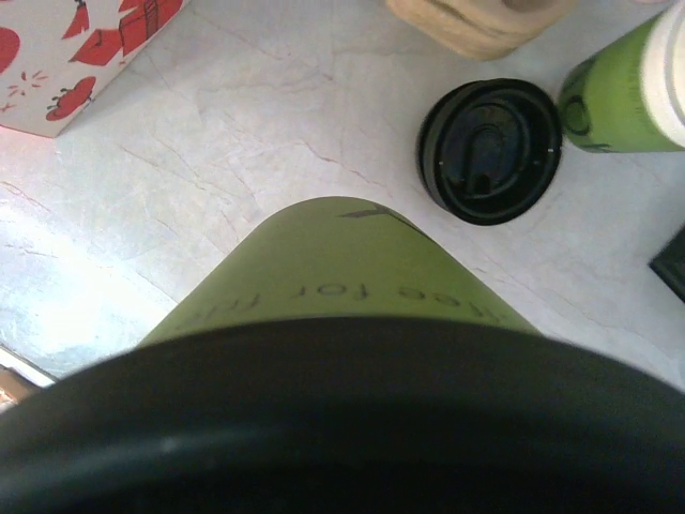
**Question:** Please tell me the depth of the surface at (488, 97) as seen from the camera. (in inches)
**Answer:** 10.0 in

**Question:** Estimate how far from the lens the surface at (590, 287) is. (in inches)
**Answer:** 13.1 in

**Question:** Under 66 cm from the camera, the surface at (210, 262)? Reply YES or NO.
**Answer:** YES

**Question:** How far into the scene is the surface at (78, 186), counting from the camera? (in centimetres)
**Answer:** 27.5 cm

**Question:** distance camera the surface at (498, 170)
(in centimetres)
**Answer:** 28.6 cm

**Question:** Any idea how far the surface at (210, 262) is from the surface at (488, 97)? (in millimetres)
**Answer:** 210 mm

